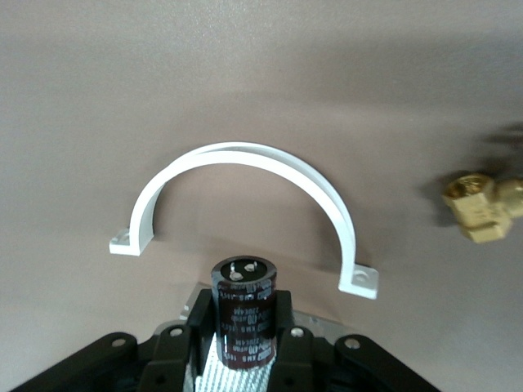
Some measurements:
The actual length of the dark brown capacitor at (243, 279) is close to 5 centimeters.
